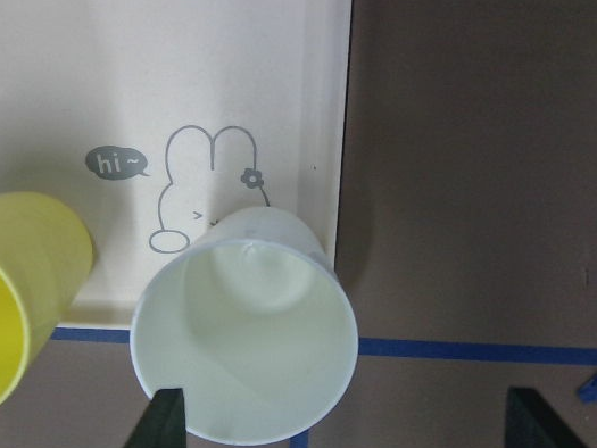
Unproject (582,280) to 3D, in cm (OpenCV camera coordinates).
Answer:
(14.3, 2.8, 26.2)

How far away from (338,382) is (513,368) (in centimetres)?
13.7

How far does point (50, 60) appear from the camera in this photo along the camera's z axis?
9.12 inches

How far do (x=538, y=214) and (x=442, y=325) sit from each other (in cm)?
7.3

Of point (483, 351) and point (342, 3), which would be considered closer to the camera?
point (342, 3)

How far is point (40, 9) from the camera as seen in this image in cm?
22.5

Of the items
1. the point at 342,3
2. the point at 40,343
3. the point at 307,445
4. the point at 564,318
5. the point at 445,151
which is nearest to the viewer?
the point at 40,343

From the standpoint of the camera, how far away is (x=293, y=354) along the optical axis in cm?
22.4

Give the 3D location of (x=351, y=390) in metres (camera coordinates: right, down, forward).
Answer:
(0.028, 0.088, 0.280)

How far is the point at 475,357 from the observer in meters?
0.274

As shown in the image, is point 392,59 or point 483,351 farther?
point 483,351

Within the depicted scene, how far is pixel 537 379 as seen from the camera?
0.278 metres

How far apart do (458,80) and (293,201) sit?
0.093 metres

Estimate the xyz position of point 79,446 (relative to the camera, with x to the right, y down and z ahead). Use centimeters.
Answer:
(-11.9, 12.1, 29.2)

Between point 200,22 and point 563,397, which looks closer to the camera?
point 200,22

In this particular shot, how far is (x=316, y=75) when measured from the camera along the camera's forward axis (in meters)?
0.230

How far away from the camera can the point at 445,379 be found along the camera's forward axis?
0.278 metres

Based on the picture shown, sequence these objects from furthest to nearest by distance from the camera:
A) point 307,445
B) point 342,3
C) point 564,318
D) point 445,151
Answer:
point 307,445 → point 564,318 → point 445,151 → point 342,3

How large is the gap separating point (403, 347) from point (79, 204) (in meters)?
0.175

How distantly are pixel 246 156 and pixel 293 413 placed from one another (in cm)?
11.4

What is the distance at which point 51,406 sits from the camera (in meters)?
0.285

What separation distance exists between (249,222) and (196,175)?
0.170ft

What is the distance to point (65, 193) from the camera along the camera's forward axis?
249 millimetres
